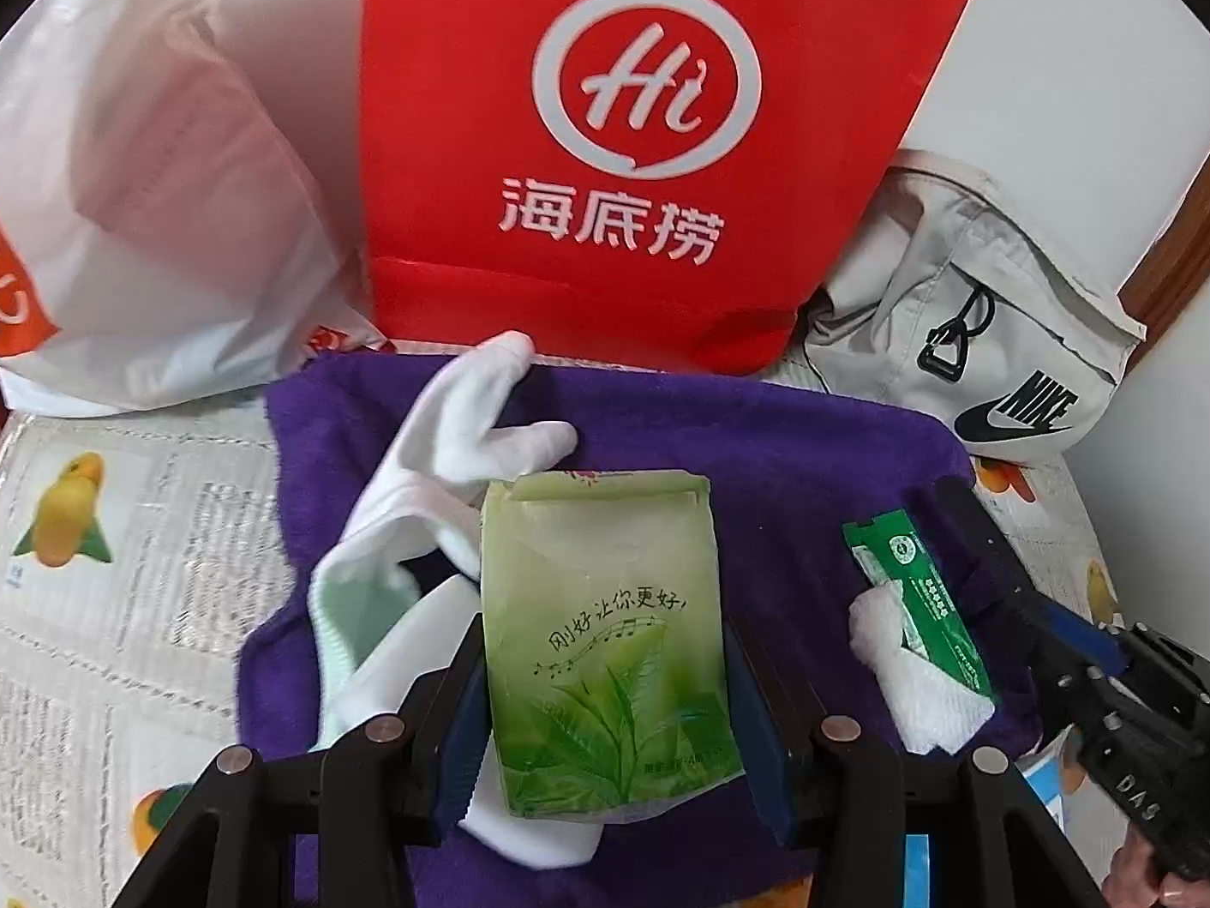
Prompt: To slide the purple towel at (793, 465) to the horizontal centre of the photo, which way should it move, left or right?
Response: left

Prompt: Suppose the purple towel at (793, 465) gets nudged to the left in the picture; would it end up more centred?
Response: yes

